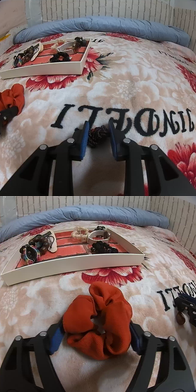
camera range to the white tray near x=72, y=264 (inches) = 6.3
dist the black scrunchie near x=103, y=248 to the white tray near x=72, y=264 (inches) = 4.3
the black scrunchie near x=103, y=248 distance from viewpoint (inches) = 8.7
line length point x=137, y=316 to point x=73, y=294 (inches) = 4.2
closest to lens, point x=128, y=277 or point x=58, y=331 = point x=58, y=331
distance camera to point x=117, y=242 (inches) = 11.5
